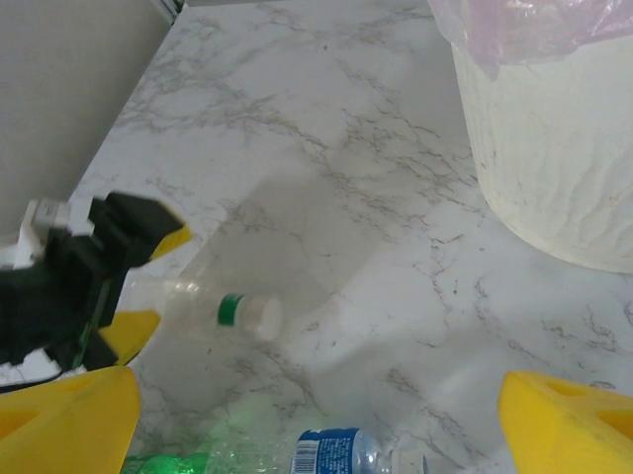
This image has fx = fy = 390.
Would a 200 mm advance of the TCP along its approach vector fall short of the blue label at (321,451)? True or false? false
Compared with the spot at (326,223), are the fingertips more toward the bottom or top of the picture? bottom
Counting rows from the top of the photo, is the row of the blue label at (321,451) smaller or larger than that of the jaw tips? larger
